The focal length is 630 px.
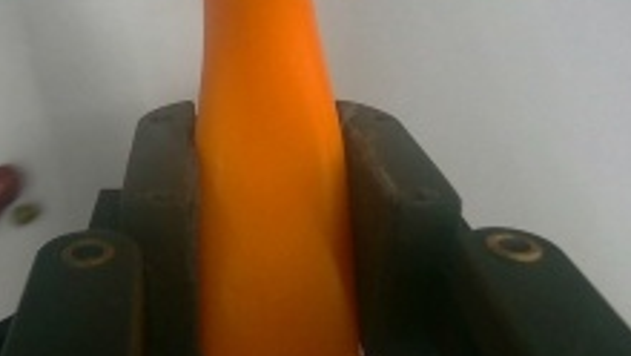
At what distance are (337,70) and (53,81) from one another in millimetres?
73

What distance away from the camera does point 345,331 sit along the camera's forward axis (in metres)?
0.08

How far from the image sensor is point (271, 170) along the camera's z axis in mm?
80

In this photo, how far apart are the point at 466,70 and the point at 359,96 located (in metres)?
0.04

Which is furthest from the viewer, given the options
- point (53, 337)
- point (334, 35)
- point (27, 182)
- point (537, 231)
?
point (537, 231)

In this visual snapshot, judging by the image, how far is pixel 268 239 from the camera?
0.08 meters

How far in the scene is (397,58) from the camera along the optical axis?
17.6 cm

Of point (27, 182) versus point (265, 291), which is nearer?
point (265, 291)

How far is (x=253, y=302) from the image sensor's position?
7.8 centimetres

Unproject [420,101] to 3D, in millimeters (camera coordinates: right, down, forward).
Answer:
(28, -21, 177)

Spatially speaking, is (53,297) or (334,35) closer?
(53,297)

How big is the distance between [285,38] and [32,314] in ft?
0.15

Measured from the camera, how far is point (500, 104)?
0.19 m

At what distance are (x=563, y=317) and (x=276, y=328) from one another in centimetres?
3.2

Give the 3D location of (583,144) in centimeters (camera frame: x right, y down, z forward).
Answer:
(7.9, -1.0, 20.2)

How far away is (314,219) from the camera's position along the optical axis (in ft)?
0.27

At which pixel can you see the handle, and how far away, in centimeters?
(262, 251), 7.9 centimeters

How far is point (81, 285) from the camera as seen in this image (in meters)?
0.06
